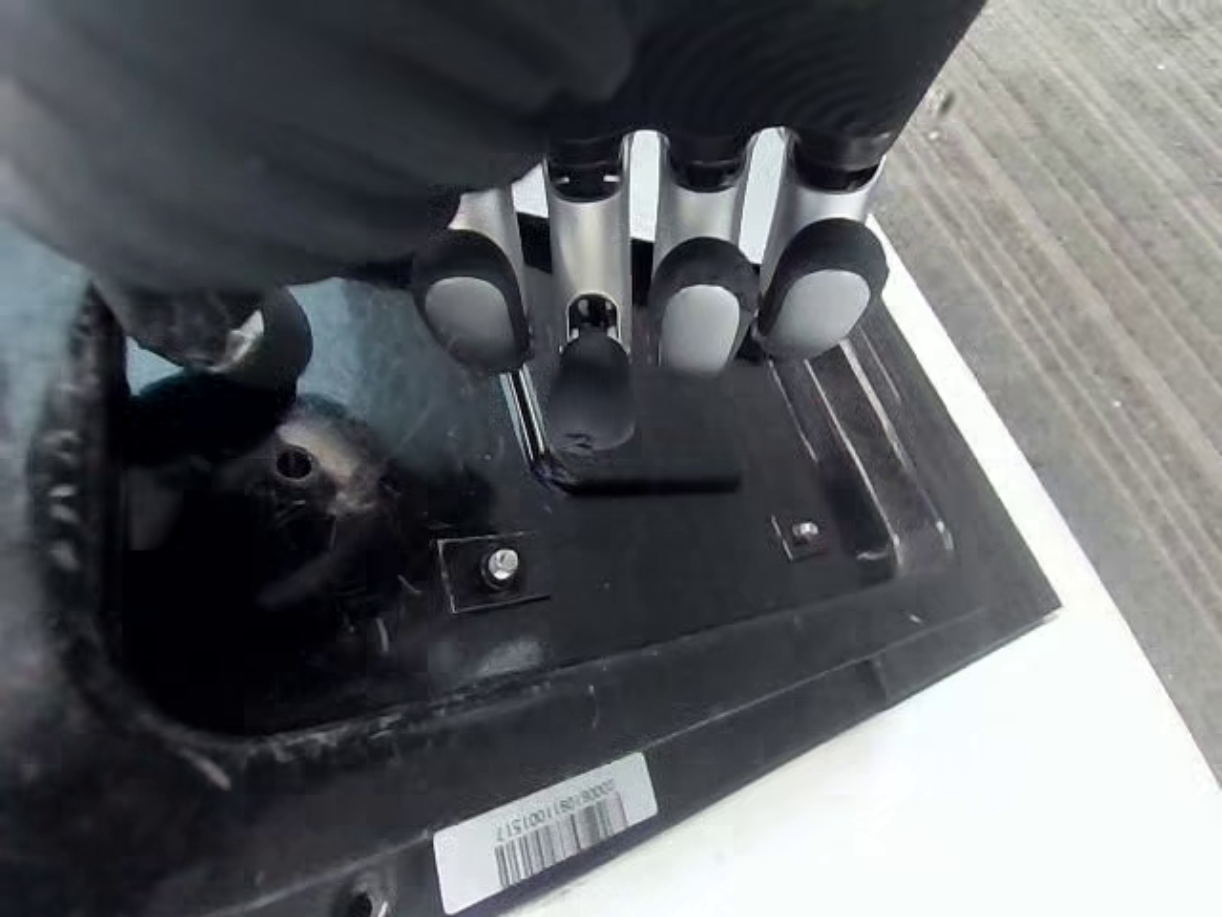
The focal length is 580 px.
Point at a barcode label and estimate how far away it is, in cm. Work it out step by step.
Location: (545, 835)
Edge pixels: (438, 876), (654, 789)
Apparent size = sqrt((654 - 438)**2 + (876 - 789)**2) = 233 px
Real size ~ 4.7 cm
Depth = focal length * real size / apparent size = 580 * 4.7 / 233 = 11.7 cm
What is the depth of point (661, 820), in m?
0.126
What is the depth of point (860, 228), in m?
0.103
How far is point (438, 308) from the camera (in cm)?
9.5
